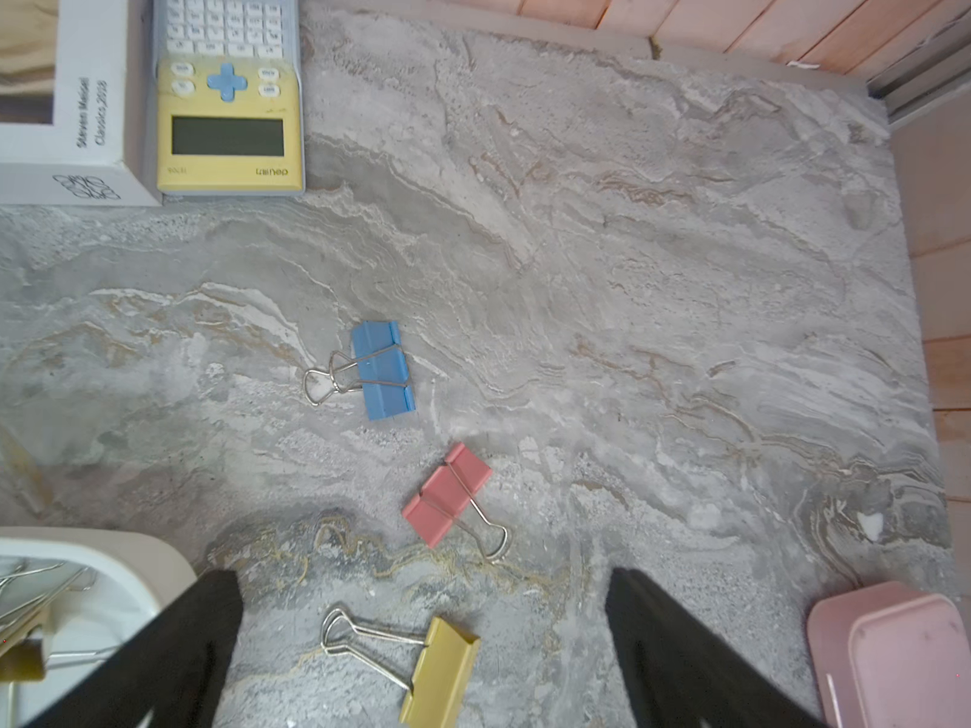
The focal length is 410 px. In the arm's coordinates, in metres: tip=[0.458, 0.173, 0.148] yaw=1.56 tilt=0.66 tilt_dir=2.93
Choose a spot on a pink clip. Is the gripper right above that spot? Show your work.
Pink clip: pixel (432, 511)
Spot straight below the gripper: (391, 502)
Error right in the picture ~ 0.021 m
Error up in the picture ~ -0.004 m
Picture right, in the arm's axes = (cos(yaw), sin(yaw)) = (cos(1.56), sin(1.56)) = (0.011, 1.000)
Picture up, in the arm's axes = (-sin(yaw), cos(yaw)) = (-1.000, 0.011)
Move = error right * picture right + error up * picture up = 0.021 * (0.011, 1.000) + (-0.004) * (-1.000, 0.011) = (0.004, 0.021) m
Goal = tip + move = (0.458, 0.173) + (0.004, 0.021) = (0.462, 0.194) m
Distance to move = sqrt(0.004**2 + 0.021**2) = 0.021 m
Lined up (within 0.02 m)? 0.021 >= 0.02, so no
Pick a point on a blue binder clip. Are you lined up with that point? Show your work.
Blue binder clip: pixel (379, 357)
Spot straight below the gripper: (391, 502)
Error right in the picture ~ -0.010 m
Error up in the picture ~ 0.074 m
Picture right, in the arm's axes = (cos(yaw), sin(yaw)) = (cos(1.56), sin(1.56)) = (0.011, 1.000)
Picture up, in the arm's axes = (-sin(yaw), cos(yaw)) = (-1.000, 0.011)
Move = error right * picture right + error up * picture up = -0.010 * (0.011, 1.000) + 0.074 * (-1.000, 0.011) = (-0.074, -0.009) m
Goal = tip + move = (0.458, 0.173) + (-0.074, -0.009) = (0.384, 0.164) m
Distance to move = sqrt((-0.074)**2 + (-0.009)**2) = 0.075 m
Lined up (within 0.02 m)? 0.075 >= 0.02, so no
